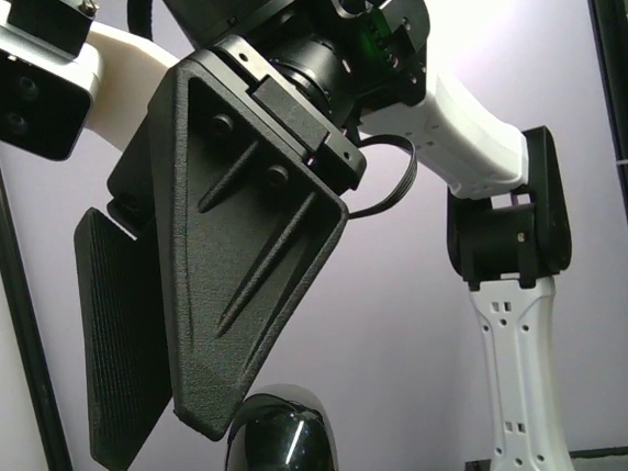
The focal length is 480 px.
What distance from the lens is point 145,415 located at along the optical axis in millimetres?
148

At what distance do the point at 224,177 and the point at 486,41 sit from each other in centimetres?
69.2

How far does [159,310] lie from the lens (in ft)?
0.53

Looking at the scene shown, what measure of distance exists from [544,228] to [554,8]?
45.5cm

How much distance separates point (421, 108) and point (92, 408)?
0.26 meters

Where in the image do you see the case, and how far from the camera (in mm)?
(283, 443), 82 mm

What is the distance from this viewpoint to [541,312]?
40.4 centimetres

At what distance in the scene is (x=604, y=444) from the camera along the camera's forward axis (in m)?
0.73

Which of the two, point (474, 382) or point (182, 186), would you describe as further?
point (474, 382)

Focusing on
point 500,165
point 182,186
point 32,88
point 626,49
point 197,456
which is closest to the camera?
point 182,186

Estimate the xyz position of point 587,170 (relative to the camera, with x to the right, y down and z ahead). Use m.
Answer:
(0.387, -0.091, 0.704)

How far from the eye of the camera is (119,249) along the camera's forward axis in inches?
6.35

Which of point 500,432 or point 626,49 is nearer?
point 500,432

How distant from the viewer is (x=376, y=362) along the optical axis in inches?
29.88

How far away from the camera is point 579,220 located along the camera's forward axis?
71.0 cm

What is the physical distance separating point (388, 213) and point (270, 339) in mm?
637

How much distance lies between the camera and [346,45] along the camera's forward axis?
248 millimetres

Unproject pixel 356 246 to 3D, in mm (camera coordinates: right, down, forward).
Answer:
(64, 17, 753)
